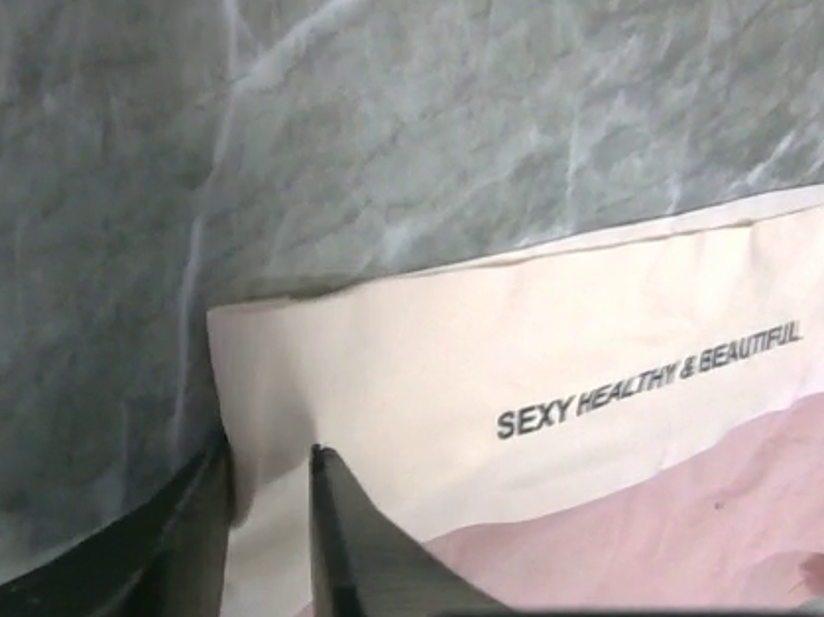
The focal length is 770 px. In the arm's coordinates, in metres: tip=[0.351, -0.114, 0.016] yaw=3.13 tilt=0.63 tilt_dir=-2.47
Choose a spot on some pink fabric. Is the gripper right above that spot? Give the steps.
Pink fabric: pixel (779, 519)
Where the gripper would land: (260, 451)
Gap right in the image ≈ 0.234 m
Gap up in the image ≈ -0.114 m
Image right, in the arm's axes = (cos(yaw), sin(yaw)) = (cos(3.13), sin(3.13)) = (-1.000, 0.012)
Image up, in the arm's axes = (-sin(yaw), cos(yaw)) = (-0.012, -1.000)
Move = gap right · image right + gap up · image up = 0.234 · (-1.000, 0.012) + (-0.114) · (-0.012, -1.000) = (-0.233, 0.117) m
Goal = tip + move = (0.351, -0.114) + (-0.233, 0.117) = (0.118, 0.003) m
Length of the move = √((-0.233)² + 0.117²) = 0.261 m
Lined up (within 0.02 m)? 0.261 ≥ 0.02, so no
